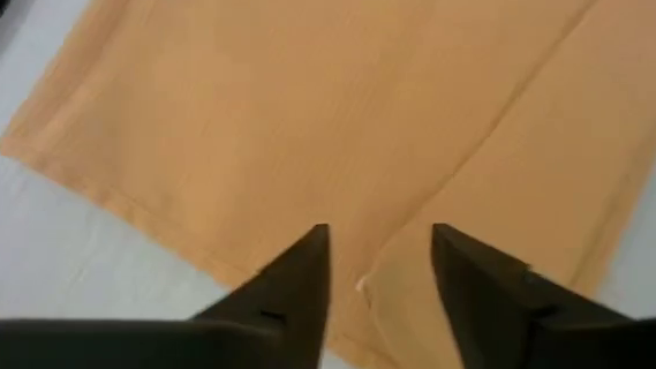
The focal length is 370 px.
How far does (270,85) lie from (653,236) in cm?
21.4

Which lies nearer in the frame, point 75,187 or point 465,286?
point 465,286

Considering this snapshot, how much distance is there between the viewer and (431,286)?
0.189 meters

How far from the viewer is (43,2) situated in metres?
0.244

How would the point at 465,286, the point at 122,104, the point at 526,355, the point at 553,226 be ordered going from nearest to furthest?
the point at 526,355 < the point at 465,286 < the point at 553,226 < the point at 122,104

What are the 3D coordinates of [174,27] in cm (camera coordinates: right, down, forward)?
(-9.3, -9.5, 22.9)

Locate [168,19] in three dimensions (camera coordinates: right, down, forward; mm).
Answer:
(-97, -101, 230)

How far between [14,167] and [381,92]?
8.81 inches

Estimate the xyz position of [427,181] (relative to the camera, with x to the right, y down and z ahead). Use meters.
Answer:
(0.053, -0.002, 0.196)

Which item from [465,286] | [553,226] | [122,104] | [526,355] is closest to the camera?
[526,355]

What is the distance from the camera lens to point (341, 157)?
0.204 m

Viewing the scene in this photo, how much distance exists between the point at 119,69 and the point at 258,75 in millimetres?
88

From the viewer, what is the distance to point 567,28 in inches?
7.64

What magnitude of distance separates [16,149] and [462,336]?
0.271 m

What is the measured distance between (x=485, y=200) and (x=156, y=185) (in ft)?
0.599

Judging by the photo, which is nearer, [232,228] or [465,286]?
[465,286]

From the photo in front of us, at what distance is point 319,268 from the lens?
87 millimetres

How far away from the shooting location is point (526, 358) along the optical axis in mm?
60

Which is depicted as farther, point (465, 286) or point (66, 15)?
point (66, 15)

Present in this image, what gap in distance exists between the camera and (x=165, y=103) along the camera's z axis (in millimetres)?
224

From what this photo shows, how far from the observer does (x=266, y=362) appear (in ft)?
0.176

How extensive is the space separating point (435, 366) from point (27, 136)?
0.885 ft

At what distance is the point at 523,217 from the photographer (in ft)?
0.611
